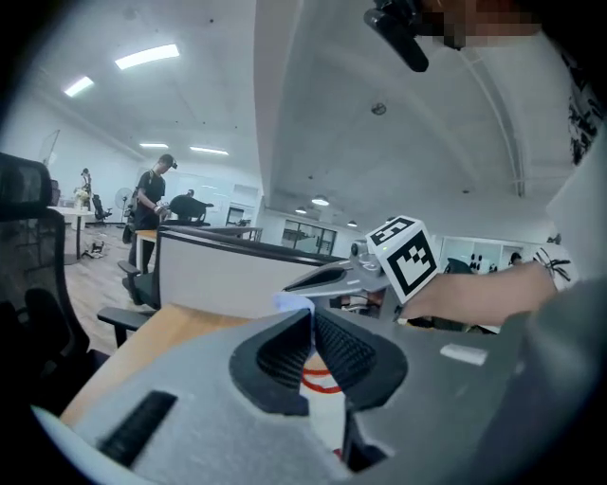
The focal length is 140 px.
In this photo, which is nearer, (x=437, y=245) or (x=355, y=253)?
(x=355, y=253)

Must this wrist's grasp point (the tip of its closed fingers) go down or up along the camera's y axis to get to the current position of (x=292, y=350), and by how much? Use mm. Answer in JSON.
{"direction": "down", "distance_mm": 19}

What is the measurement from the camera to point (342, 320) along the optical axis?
3.27 inches

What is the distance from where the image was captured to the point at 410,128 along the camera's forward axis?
206.0 cm

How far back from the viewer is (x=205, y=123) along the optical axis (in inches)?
114.66

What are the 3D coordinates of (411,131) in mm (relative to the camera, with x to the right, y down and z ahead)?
(2088, -2214, 2115)

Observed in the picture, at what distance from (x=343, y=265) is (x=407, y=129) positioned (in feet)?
11.66

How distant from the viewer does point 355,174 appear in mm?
4504

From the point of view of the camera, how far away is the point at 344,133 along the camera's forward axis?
2.79 meters

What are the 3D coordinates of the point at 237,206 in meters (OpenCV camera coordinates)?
(-2.506, -1.157, 4.695)

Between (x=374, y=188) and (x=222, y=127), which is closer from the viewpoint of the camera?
(x=222, y=127)

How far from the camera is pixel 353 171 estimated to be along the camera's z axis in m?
4.37

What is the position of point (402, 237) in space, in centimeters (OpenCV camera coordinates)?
(9.4, -0.2, 12.8)

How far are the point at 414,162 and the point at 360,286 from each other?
4.45m

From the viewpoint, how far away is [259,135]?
149.6 cm

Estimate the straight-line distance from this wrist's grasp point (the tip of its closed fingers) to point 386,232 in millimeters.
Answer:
121

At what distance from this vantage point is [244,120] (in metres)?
2.91

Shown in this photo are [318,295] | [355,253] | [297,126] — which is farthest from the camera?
[297,126]

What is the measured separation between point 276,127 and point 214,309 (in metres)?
1.81

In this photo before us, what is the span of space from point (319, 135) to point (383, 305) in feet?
12.93

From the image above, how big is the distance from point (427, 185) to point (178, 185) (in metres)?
8.36

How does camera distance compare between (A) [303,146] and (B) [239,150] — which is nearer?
(A) [303,146]

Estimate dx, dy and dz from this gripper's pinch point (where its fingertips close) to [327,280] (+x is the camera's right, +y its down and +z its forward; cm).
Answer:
(2.1, 1.0, 10.3)

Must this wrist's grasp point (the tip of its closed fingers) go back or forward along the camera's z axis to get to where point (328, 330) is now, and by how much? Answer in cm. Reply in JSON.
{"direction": "back", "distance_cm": 2.1}

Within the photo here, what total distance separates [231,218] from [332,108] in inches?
173.84

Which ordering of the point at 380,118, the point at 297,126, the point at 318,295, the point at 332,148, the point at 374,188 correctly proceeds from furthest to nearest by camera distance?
the point at 374,188, the point at 332,148, the point at 297,126, the point at 380,118, the point at 318,295

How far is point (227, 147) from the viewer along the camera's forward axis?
4.03 meters
